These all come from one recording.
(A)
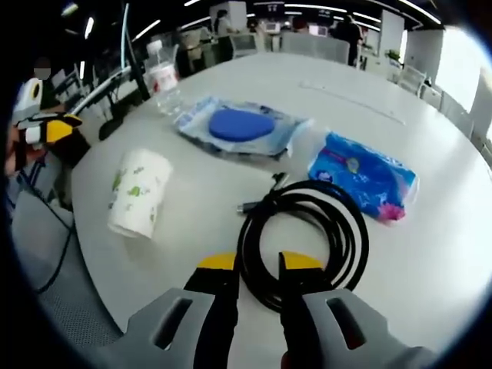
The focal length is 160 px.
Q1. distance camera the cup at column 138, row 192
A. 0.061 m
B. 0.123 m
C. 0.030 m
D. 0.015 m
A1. B. 0.123 m

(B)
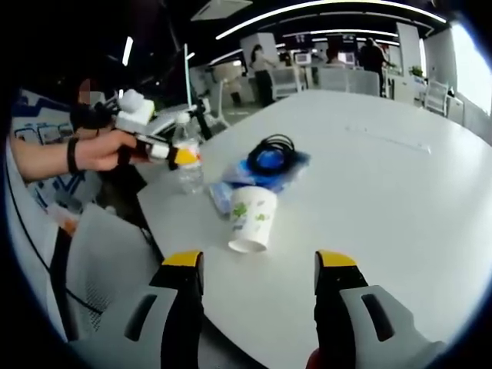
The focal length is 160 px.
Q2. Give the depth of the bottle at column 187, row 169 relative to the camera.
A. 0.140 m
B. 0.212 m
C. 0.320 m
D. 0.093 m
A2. C. 0.320 m

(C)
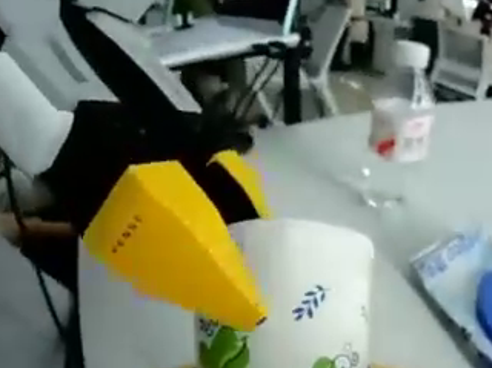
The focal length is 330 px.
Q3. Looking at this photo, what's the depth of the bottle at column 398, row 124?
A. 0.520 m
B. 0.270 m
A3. B. 0.270 m

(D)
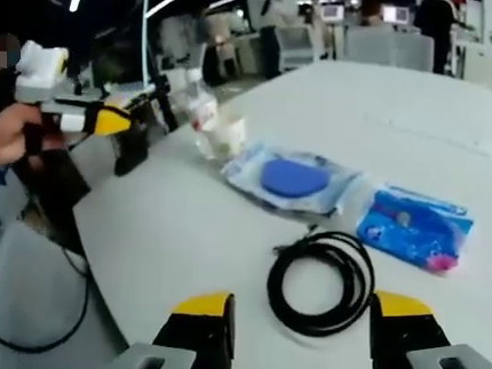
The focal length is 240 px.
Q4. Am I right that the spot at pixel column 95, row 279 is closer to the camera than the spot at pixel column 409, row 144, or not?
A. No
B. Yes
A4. B. Yes

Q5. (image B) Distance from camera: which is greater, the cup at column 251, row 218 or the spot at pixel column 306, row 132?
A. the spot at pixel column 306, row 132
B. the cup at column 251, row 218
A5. A. the spot at pixel column 306, row 132

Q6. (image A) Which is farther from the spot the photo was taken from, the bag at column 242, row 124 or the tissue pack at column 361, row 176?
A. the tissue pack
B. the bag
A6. B. the bag

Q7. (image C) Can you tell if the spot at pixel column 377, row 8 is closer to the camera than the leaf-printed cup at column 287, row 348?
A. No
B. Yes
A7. A. No

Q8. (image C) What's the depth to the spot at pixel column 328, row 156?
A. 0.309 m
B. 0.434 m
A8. B. 0.434 m

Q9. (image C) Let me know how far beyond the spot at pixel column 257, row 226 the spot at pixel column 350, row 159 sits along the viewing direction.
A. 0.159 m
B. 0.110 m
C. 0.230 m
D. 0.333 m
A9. D. 0.333 m

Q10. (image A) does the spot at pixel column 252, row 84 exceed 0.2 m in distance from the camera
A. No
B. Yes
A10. B. Yes

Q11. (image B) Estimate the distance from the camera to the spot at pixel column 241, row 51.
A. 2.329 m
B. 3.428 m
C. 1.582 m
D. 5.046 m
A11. B. 3.428 m

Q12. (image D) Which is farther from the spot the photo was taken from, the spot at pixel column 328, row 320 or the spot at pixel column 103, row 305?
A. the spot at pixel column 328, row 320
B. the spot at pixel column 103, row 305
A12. B. the spot at pixel column 103, row 305

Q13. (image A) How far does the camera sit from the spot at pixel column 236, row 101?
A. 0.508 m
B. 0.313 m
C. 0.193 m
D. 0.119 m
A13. B. 0.313 m

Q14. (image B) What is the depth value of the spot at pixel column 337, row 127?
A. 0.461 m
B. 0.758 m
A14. A. 0.461 m

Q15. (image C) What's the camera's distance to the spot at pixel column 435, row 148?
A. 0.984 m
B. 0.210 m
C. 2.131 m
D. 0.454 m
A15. D. 0.454 m

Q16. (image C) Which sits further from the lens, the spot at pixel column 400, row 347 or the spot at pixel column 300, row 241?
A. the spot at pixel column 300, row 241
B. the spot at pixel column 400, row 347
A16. B. the spot at pixel column 400, row 347

